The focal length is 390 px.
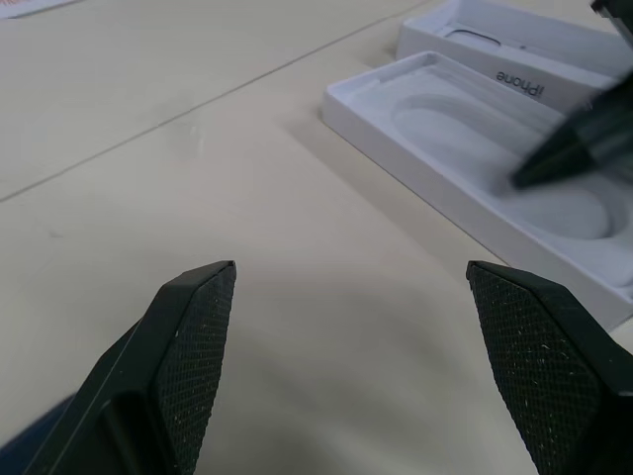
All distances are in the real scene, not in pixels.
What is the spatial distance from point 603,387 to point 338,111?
187mm

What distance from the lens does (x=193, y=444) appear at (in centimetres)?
7.0

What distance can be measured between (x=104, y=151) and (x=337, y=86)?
133mm

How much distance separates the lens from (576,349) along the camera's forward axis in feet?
0.202

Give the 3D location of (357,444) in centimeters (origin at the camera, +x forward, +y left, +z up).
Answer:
(10.9, -1.1, -5.8)

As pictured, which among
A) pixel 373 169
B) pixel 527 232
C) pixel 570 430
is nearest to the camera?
pixel 570 430

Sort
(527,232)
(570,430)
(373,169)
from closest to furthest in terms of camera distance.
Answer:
(570,430)
(527,232)
(373,169)

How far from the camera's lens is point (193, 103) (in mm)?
244

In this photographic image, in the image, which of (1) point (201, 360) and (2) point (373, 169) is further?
(2) point (373, 169)

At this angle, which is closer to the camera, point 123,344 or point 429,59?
point 123,344

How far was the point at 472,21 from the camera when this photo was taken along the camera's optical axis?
290mm

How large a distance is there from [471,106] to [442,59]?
0.133ft

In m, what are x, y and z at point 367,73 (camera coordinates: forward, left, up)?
(0.223, -0.029, 0.095)

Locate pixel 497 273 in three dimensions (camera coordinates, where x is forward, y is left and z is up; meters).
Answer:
(0.091, -0.042, -0.008)

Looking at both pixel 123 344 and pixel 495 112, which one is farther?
pixel 495 112

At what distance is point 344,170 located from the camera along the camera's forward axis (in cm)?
20.7

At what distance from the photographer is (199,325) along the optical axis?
2.95 inches

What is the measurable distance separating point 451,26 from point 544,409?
11.95 inches

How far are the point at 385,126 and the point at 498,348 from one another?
5.56 inches

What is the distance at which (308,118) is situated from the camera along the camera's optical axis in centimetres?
23.9

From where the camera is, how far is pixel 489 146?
0.202m

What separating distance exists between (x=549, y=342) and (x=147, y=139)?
0.218 meters

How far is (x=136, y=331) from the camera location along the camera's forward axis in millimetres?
65
